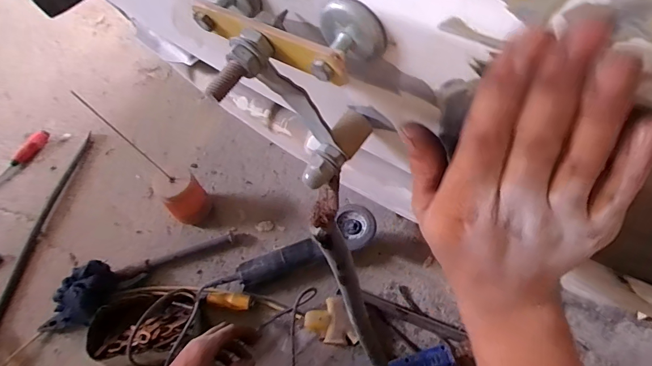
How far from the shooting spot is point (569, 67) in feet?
0.428

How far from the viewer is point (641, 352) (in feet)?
2.409

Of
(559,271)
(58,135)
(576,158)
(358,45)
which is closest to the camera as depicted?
(576,158)

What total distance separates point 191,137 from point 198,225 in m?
0.261

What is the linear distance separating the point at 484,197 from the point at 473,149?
2.5cm

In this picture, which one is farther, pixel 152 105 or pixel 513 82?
pixel 152 105

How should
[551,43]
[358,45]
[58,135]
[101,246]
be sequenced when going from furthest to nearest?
[58,135], [101,246], [358,45], [551,43]

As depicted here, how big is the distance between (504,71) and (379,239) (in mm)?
704

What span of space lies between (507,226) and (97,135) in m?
1.075

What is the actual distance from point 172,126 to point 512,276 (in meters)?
0.981

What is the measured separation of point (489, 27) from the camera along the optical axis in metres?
0.151

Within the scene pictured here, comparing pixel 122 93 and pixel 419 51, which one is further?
pixel 122 93

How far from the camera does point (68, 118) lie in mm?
1013

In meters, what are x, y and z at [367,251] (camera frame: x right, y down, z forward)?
(0.088, 0.144, 0.827)

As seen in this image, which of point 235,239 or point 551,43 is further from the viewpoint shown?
point 235,239

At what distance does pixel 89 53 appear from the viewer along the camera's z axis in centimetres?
125.8

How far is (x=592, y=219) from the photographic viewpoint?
0.177 meters

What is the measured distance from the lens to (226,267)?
828 millimetres

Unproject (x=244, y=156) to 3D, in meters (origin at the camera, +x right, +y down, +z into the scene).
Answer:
(-0.199, -0.064, 0.952)

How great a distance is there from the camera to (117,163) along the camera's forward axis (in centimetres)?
95.8

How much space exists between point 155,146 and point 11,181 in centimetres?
32.6

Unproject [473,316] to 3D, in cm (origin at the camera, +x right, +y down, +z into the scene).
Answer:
(9.0, 8.1, 23.8)

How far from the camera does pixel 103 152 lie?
3.257 feet
